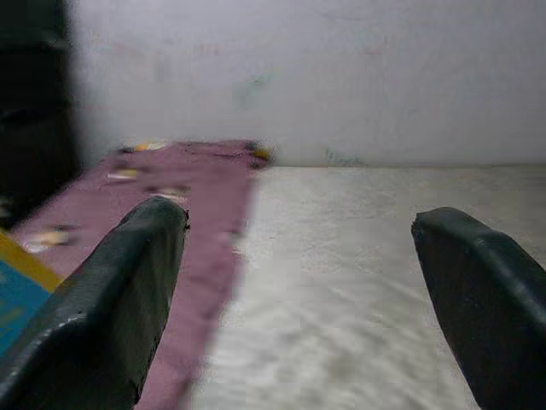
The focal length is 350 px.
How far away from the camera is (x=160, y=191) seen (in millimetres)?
1068

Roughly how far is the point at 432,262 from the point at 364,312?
595 mm

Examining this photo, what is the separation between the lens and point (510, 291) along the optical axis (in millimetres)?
63

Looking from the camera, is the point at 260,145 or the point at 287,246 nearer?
the point at 287,246

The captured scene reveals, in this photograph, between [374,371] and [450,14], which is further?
[450,14]

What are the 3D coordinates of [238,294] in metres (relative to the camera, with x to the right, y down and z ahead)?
(-0.067, 0.182, 0.698)

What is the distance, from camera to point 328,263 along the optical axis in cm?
77.8

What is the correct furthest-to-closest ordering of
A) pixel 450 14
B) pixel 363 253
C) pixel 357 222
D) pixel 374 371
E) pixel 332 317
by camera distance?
1. pixel 450 14
2. pixel 357 222
3. pixel 363 253
4. pixel 332 317
5. pixel 374 371

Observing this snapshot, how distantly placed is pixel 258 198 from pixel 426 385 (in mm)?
695

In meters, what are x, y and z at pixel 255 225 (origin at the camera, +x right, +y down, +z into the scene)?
(-0.044, 0.061, 0.934)

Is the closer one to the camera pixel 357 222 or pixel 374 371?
pixel 374 371

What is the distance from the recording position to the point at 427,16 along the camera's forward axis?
109.4 centimetres

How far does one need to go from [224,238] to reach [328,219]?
0.294m

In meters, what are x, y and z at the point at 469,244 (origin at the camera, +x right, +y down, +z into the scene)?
(0.043, 0.009, 0.075)

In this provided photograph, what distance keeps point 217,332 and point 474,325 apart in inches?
23.26

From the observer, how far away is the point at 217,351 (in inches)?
22.73

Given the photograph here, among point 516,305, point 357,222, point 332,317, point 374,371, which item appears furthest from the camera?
point 357,222

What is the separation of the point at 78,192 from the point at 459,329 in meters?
1.203

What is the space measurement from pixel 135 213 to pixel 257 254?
74.2 centimetres

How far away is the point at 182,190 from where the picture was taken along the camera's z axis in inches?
42.82

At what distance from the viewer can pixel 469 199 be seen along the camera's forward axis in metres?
1.029

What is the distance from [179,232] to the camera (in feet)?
0.312

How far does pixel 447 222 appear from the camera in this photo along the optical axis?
0.286ft
